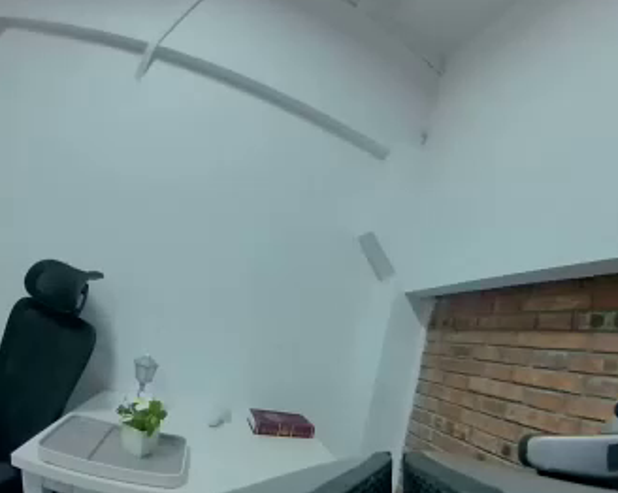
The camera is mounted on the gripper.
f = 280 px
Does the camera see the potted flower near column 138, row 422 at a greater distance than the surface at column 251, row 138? no
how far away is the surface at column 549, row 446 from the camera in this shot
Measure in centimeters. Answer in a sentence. Seen from the camera, the surface at column 549, row 446 lies at a depth of 11.5 centimeters.
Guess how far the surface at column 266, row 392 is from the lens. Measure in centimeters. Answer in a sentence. The range from the camera to the surface at column 266, row 392 is 105.7 centimeters.
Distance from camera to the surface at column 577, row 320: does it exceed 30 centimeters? yes
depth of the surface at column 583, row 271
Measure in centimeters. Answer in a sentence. Along the camera's viewing axis, the surface at column 583, row 271 is 50.6 centimeters out.
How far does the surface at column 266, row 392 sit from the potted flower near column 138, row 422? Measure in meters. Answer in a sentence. The distance of the potted flower near column 138, row 422 from the surface at column 266, row 392 is about 0.618 meters.
